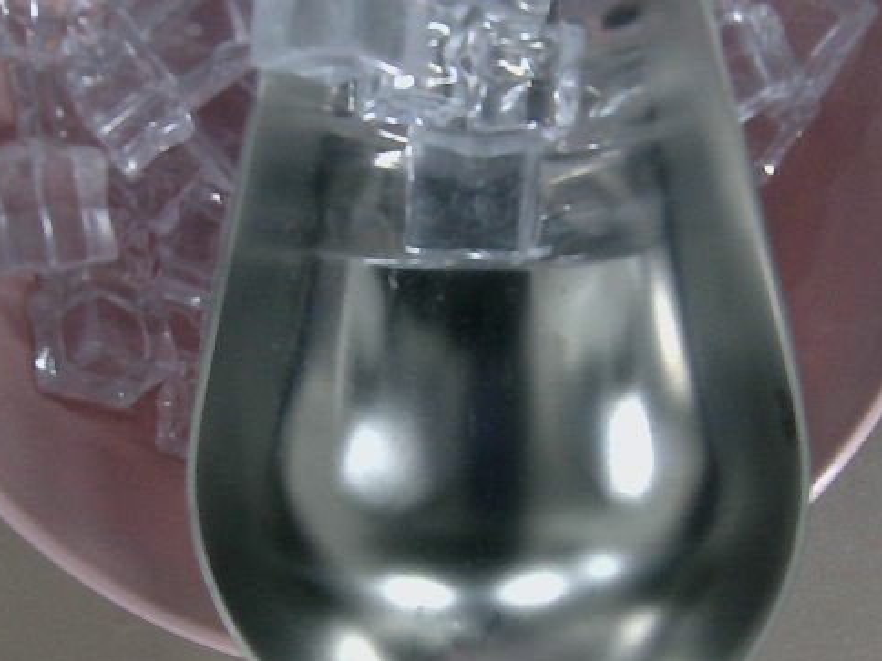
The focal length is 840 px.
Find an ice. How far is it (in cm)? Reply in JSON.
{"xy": [35, 192], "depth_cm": 17.3}
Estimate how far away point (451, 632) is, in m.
0.136
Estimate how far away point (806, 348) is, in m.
0.179
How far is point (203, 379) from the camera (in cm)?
14.2
